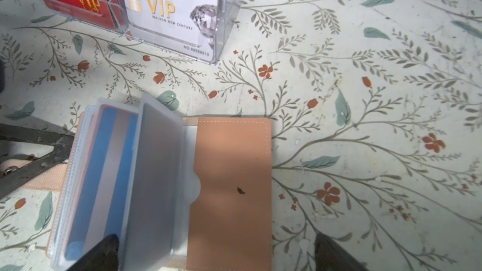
(1) Reading the picture as a north-up map, is the white VIP card @ (171, 0) further north than the thin credit card @ (99, 210)?
Solution: yes
(2) If detections are sorted by top-left-origin y in descending order, which comes first, the white VIP card @ (171, 0) or the thin credit card @ (99, 210)?
Solution: the thin credit card
(3) Rotate the picture 90 degrees anticlockwise: which edge, top or bottom, is the thin credit card @ (99, 210) now closer to?
Solution: bottom
